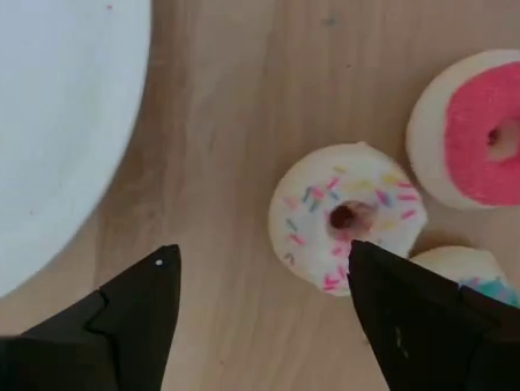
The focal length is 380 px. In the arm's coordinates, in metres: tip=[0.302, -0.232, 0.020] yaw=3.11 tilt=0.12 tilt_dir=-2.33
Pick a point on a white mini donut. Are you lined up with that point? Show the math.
White mini donut: at (346, 175)
Where the gripper would land: (248, 218)
Offset right in the image ~ 0.029 m
Offset up in the image ~ 0.019 m
Image right, in the arm's axes = (cos(yaw), sin(yaw)) = (cos(3.11), sin(3.11)) = (-1.000, 0.032)
Image up, in the arm's axes = (-sin(yaw), cos(yaw)) = (-0.032, -1.000)
Move = offset right * image right + offset up * image up = 0.029 * (-1.000, 0.032) + 0.019 * (-0.032, -1.000) = (-0.030, -0.018) m
Target = tip + move = (0.302, -0.232) + (-0.030, -0.018) = (0.272, -0.250) m
Distance to move = sqrt((-0.030)**2 + (-0.018)**2) = 0.035 m
Lined up (within 0.02 m)? 0.035 >= 0.02, so no
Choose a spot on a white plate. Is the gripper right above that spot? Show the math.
White plate: at (1, 57)
Where the gripper would land: (248, 218)
Offset right in the image ~ -0.076 m
Offset up in the image ~ 0.056 m
Image right, in the arm's axes = (cos(yaw), sin(yaw)) = (cos(3.11), sin(3.11)) = (-1.000, 0.032)
Image up, in the arm's axes = (-sin(yaw), cos(yaw)) = (-0.032, -1.000)
Move = offset right * image right + offset up * image up = -0.076 * (-1.000, 0.032) + 0.056 * (-0.032, -1.000) = (0.074, -0.058) m
Target = tip + move = (0.302, -0.232) + (0.074, -0.058) = (0.376, -0.290) m
Distance to move = sqrt(0.074**2 + (-0.058)**2) = 0.094 m
Lined up (within 0.02 m)? 0.094 >= 0.02, so no
